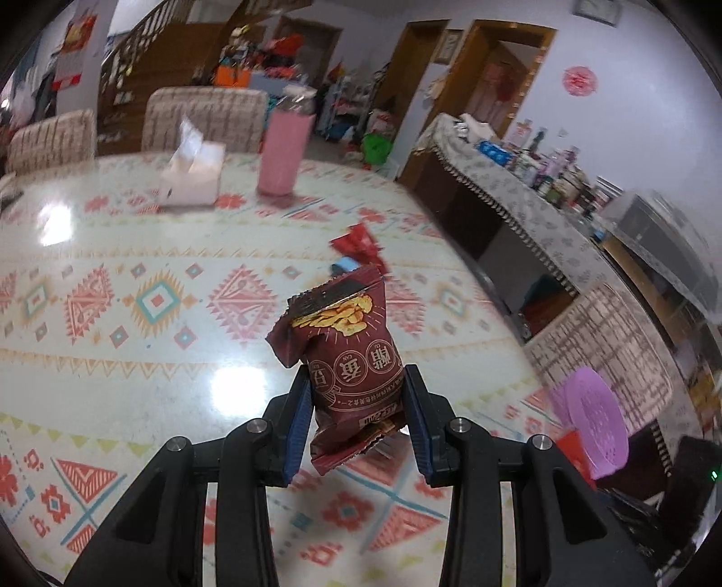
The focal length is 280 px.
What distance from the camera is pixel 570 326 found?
58.6cm

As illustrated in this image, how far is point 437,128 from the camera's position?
56.32 inches

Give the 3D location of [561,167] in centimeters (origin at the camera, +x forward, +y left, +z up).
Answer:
(114.5, -116.6, 76.8)

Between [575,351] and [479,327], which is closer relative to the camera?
[479,327]

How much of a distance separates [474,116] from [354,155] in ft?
4.553

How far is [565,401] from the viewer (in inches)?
12.60

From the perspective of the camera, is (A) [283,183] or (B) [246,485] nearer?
(B) [246,485]

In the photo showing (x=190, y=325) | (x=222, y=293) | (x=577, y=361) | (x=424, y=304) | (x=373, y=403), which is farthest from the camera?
(x=577, y=361)

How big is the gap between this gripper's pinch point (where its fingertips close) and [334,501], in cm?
12.1

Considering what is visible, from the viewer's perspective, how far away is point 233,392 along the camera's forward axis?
0.200 meters

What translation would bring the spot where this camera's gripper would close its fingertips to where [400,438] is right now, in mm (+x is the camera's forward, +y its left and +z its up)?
(90, -37, -86)

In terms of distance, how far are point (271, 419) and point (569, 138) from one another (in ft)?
6.452

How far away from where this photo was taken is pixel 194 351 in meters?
0.210

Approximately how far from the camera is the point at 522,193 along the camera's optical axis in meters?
1.006

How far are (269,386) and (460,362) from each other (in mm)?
216

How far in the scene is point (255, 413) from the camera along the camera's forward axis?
19.6 centimetres

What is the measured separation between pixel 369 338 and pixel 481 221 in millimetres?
1754

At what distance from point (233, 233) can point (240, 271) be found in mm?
75

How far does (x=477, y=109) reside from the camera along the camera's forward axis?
2105 millimetres

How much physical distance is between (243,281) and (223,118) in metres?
0.717

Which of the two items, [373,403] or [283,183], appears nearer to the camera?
[373,403]

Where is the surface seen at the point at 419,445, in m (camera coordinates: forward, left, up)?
(0.077, -0.019, -0.046)

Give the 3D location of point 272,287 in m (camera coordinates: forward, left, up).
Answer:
(0.293, 0.095, 0.014)

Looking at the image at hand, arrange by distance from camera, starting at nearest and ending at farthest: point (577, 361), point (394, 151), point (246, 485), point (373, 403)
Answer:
point (246, 485) < point (373, 403) < point (577, 361) < point (394, 151)

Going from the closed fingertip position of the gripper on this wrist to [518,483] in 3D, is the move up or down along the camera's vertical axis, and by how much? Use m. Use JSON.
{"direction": "down", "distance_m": 0.019}

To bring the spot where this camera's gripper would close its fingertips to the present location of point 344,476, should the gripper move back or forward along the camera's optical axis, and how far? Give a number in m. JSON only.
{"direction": "forward", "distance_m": 0.052}

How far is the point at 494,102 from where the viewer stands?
6.607 feet
